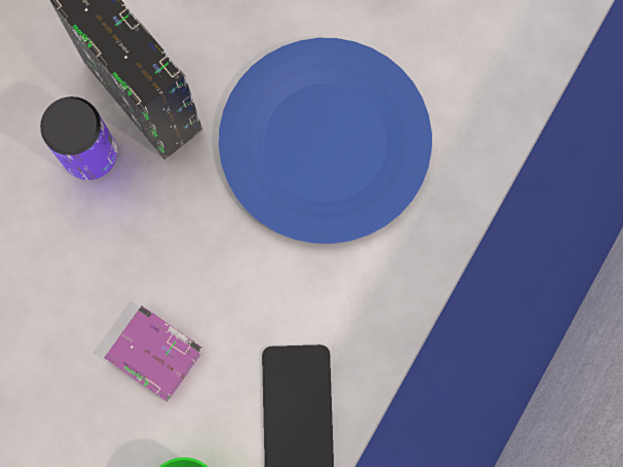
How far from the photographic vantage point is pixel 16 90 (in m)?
1.522

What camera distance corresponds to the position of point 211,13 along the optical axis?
1.540 m

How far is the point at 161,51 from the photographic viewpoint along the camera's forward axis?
131.6 centimetres

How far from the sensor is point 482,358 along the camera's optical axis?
2.123 meters

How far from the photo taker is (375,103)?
1.511m

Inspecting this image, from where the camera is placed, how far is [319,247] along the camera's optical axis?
1482 mm

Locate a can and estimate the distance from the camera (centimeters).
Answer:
[79, 137], 138.4 centimeters

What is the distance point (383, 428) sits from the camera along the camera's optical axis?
6.896 feet

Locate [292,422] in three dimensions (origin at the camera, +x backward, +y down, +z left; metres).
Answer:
(-1.435, 0.212, 0.021)

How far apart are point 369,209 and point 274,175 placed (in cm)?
11.9

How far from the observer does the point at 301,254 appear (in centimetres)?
148.1

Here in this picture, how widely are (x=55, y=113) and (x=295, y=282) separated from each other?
330 mm

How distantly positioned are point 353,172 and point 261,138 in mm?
116

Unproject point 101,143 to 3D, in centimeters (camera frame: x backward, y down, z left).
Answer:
(-141.2, -9.9, 23.1)

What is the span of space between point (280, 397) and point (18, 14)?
558 mm
